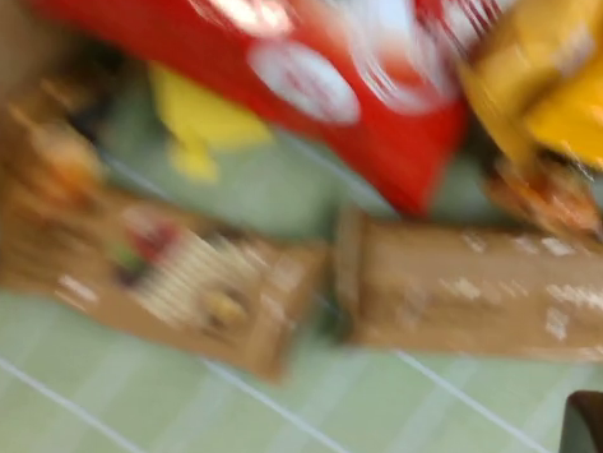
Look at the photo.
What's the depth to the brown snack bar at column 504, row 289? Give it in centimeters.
28.2 centimeters
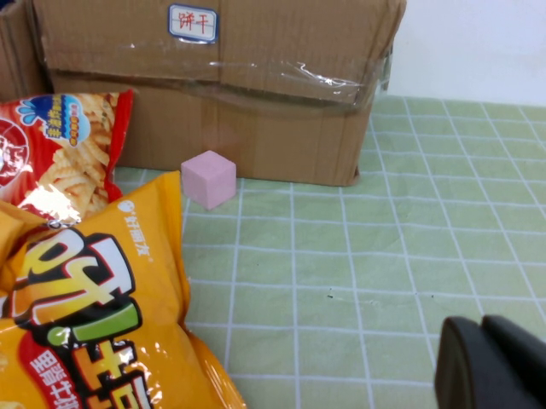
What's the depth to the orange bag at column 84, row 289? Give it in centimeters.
26.7 centimeters
